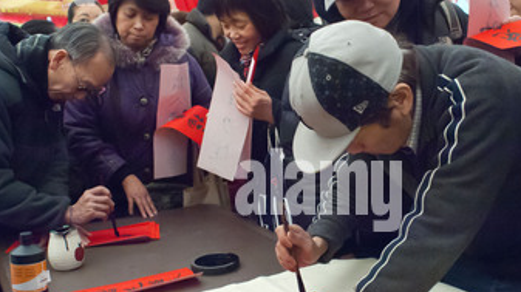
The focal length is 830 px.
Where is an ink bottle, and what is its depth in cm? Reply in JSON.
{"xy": [28, 277], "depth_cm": 167.9}
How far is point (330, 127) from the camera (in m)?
1.48
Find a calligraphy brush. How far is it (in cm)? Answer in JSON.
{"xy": [297, 271], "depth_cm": 170.4}
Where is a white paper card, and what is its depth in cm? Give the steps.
Position in the image: (223, 127)
Edge pixels: (221, 176), (226, 62)
Size in pixels = sqrt((226 - 221)**2 + (176 - 62)**2) = 114 px
Actual size ~ 31.8 cm
Depth = focal length * actual size / size in pixels = 830 * 31.8 / 114 = 231.5 cm
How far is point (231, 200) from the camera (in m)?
2.74
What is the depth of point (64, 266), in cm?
194.9
